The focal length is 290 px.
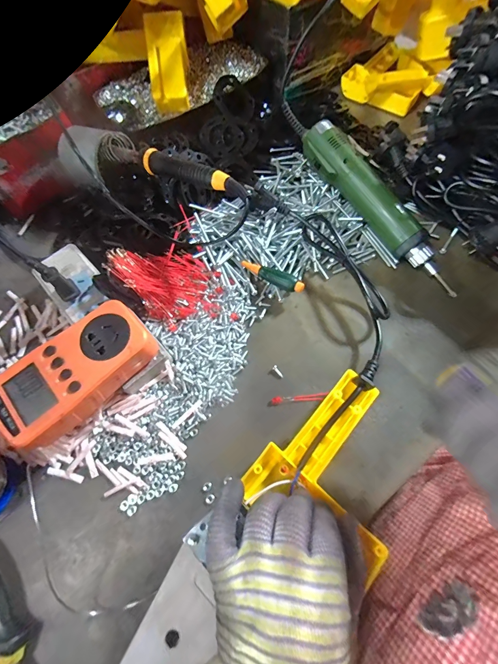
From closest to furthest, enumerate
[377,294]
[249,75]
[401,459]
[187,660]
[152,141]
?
[187,660] < [401,459] < [377,294] < [152,141] < [249,75]

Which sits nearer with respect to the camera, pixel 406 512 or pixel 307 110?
pixel 406 512

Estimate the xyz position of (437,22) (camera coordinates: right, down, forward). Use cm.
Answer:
(25.0, -41.1, 38.1)

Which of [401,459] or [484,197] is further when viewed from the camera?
[484,197]

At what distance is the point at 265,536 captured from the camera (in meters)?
0.18

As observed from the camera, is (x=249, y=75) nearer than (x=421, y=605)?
No

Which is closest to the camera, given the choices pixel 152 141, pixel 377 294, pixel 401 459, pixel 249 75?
pixel 401 459

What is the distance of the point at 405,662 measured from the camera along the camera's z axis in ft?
0.57

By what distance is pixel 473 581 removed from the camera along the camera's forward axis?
18.1cm

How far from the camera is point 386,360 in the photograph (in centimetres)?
29.8

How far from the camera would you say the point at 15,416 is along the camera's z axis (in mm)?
225

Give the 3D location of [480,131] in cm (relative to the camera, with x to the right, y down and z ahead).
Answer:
(24.1, -20.8, 29.8)

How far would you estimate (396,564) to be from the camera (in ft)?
0.79

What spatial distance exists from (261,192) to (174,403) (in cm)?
24.7

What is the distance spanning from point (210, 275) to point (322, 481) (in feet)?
0.76

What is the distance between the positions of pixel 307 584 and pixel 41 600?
0.695 ft

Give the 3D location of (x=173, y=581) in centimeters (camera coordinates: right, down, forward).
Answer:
(-5.3, 17.5, 20.9)

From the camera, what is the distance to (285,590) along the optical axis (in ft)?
0.52

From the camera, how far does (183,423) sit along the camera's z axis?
0.28 meters

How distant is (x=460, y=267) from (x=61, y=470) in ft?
1.51

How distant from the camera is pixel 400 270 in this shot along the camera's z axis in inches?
13.53

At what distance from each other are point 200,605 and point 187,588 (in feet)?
0.04

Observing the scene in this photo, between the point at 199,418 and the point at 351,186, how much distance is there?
305mm
